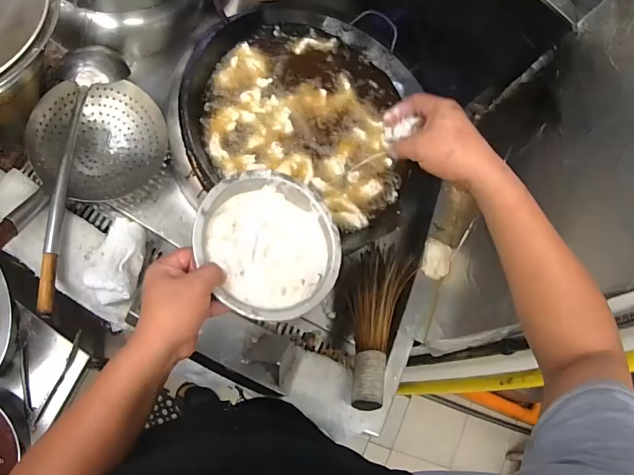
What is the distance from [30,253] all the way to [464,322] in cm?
67.1

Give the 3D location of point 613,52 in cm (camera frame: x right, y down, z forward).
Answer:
(46.5, -27.7, 53.1)

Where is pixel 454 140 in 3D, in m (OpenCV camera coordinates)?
(0.129, -0.089, 0.394)

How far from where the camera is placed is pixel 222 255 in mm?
456

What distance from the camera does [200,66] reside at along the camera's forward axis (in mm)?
632

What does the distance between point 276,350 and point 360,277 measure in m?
0.190

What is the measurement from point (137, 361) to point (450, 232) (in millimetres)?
646

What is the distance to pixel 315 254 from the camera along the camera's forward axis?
500 mm

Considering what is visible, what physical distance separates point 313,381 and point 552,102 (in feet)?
2.060

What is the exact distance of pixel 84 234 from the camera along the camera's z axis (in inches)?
22.80

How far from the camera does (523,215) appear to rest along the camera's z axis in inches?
14.50

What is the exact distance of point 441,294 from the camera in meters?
0.770

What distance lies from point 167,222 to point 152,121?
174 millimetres

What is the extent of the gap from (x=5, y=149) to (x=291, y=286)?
1.792 feet

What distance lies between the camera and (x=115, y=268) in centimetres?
53.2

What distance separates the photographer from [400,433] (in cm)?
148.5

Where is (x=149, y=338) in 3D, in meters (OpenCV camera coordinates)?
(-0.143, 0.089, 0.355)

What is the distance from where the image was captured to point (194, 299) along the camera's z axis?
38.3cm
